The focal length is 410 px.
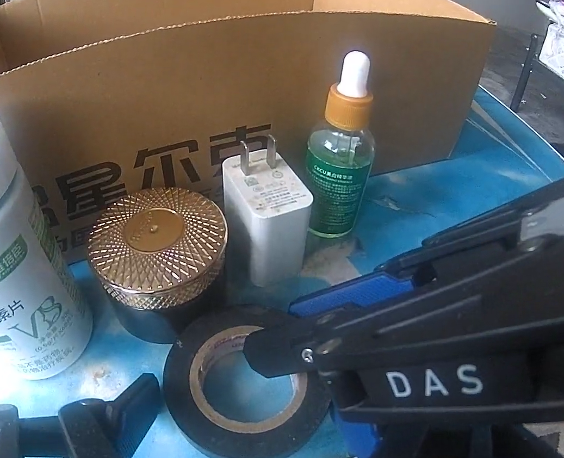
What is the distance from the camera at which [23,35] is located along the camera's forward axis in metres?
0.267

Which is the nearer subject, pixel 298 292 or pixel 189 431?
pixel 189 431

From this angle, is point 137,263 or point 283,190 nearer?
point 137,263

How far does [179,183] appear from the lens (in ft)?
0.646

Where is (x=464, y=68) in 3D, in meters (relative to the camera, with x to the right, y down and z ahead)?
(0.117, -0.105, 0.227)

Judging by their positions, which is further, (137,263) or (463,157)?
(463,157)

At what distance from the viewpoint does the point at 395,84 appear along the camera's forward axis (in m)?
0.213

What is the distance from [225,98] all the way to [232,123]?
0.049ft

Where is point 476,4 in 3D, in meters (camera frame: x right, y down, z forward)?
(1.442, -1.689, 2.391)

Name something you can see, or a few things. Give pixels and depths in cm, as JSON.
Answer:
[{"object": "cardboard box", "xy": [186, 69], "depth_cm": 15.5}, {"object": "black tape roll", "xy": [241, 408], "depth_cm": 15.1}, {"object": "gold-lidded jar", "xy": [159, 254], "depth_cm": 14.9}, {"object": "white charger", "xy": [267, 212], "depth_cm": 16.5}, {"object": "green dropper bottle", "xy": [341, 168], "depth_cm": 18.8}]

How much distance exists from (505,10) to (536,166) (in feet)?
10.538

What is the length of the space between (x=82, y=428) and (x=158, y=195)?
0.115 m

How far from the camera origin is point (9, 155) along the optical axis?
0.105 meters

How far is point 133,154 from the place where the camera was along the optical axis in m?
0.172

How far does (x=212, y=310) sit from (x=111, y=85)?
10.4cm

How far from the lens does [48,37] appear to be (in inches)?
11.06

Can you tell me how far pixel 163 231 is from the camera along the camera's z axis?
0.515ft

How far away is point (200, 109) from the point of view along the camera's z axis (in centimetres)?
17.2
